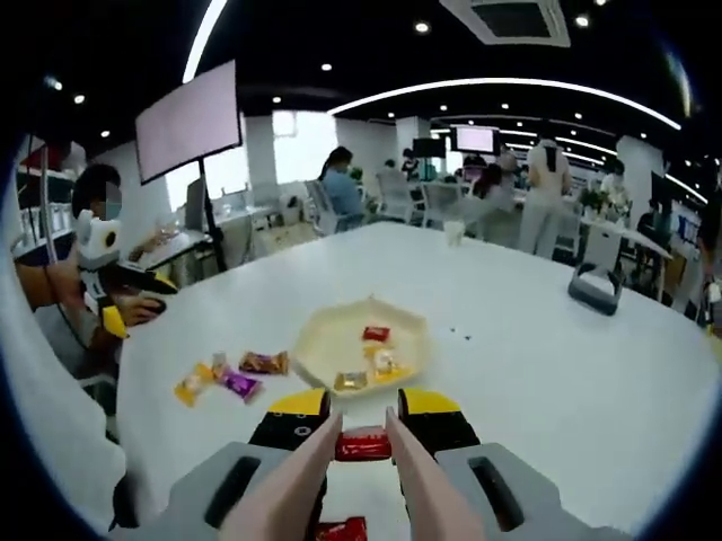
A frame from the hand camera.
the spot at pixel column 234, row 104 z distance from camera	22.2 inches
the spot at pixel column 285, row 303–the spot at pixel column 335, row 358 distance	5.3 inches
farther from lens, the spot at pixel column 285, row 303 or the spot at pixel column 335, row 358	the spot at pixel column 285, row 303
the spot at pixel column 205, row 301 vs the spot at pixel column 252, row 351 depth delta	4.8 inches
viewer distance to the spot at pixel column 200, row 441	6.1 inches
the spot at pixel column 280, row 374 camera depth	8.8 inches
estimated 3D distance, the spot at pixel column 200, row 441 to the spot at pixel column 234, row 104	35.9 inches
the spot at pixel column 252, row 351 to the spot at pixel column 280, row 374 straight line	2.4 inches
